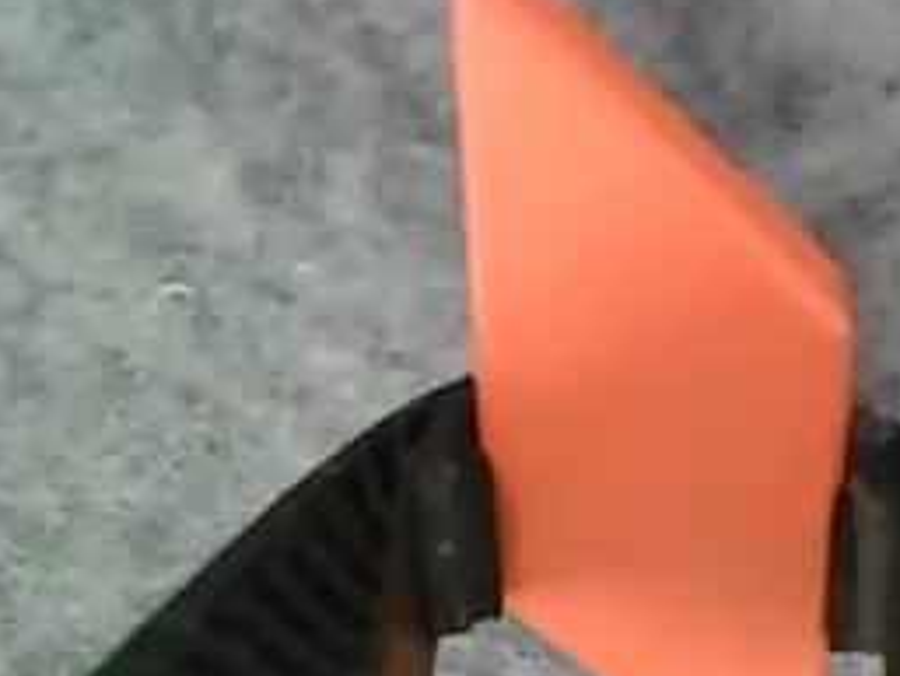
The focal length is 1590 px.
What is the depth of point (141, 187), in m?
0.125
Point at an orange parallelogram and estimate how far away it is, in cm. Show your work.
Position in the image: (663, 327)
Opposite edges: (476, 394), (850, 369)
Size in pixels = √((850 − 476)² + (394 − 369)²) = 375 px
Actual size ≈ 2.7 cm
Distance = focal length × actual size / size in pixels = 1590 × 2.7 / 375 = 11.4 cm
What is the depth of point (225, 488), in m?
0.142
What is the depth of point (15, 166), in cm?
12.4
